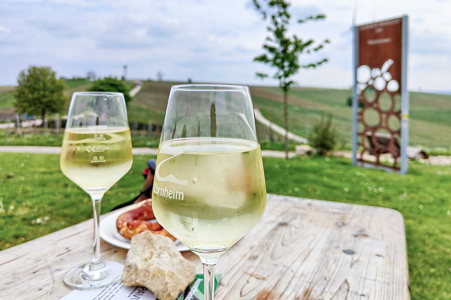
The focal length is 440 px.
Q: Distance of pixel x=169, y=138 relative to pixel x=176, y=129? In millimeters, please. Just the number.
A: 12
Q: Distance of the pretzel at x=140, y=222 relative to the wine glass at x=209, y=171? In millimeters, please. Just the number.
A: 259
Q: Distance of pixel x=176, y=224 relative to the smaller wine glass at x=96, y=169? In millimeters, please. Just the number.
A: 195
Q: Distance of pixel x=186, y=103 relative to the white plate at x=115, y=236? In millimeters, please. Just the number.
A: 299
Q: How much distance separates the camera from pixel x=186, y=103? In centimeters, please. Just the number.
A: 37.4
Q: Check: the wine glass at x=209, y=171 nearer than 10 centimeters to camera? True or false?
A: false
